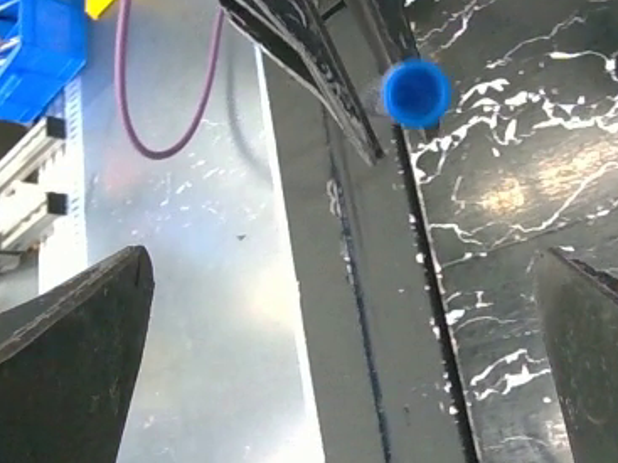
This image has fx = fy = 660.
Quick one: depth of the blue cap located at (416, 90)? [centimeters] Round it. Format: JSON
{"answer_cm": 14}
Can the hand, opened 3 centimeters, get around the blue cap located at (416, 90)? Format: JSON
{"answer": true}
